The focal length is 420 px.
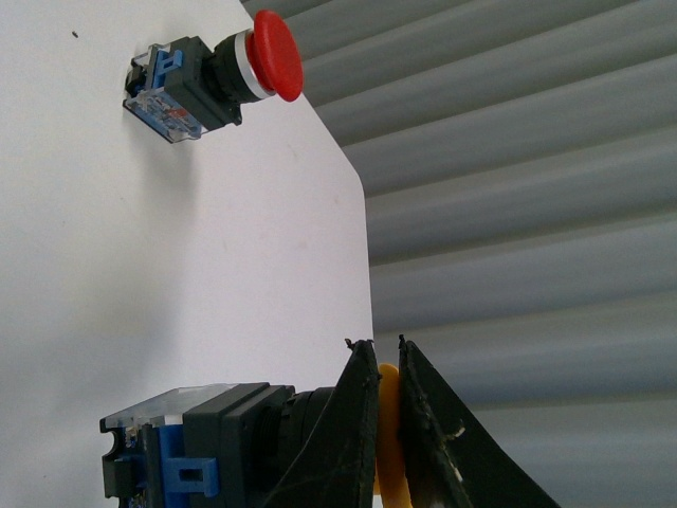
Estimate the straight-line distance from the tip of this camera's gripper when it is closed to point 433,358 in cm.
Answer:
64.3

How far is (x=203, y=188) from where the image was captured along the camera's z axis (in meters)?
0.24

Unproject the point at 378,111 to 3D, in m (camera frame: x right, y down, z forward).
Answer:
(0.082, -0.312, 0.892)

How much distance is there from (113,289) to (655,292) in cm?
76.8

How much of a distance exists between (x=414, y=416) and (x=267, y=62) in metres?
0.15

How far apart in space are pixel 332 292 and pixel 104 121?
0.27 m

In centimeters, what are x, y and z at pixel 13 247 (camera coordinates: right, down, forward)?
(-10.9, -0.4, 13.9)

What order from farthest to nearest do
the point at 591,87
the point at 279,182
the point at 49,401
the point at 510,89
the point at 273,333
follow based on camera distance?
the point at 510,89 > the point at 591,87 > the point at 279,182 > the point at 273,333 > the point at 49,401

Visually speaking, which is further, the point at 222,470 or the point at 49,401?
the point at 49,401

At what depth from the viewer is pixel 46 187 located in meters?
0.15

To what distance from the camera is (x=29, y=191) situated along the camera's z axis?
146 millimetres

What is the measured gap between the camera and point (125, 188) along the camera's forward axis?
0.19 metres

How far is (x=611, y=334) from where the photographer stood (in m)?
0.64

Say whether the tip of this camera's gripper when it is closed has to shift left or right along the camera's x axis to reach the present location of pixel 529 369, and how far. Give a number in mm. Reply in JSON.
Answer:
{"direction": "right", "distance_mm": 294}

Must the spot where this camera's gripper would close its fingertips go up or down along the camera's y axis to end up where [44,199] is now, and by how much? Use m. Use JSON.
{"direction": "up", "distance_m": 0.044}

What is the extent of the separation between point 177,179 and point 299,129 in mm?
196

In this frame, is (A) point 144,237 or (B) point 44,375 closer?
(B) point 44,375

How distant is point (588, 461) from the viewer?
595 millimetres

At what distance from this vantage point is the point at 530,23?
0.87 metres

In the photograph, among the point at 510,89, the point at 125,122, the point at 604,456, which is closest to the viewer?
the point at 125,122

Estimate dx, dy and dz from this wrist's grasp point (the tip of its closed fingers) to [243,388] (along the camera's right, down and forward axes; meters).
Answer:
(-0.037, 0.018, 0.029)

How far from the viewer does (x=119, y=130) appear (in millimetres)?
187

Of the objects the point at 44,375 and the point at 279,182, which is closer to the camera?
the point at 44,375

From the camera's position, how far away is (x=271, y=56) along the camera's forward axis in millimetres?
175

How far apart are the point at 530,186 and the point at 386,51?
465 millimetres

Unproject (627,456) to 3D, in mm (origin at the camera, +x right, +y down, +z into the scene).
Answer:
(403, 276, 582)

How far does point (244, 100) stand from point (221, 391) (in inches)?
5.07
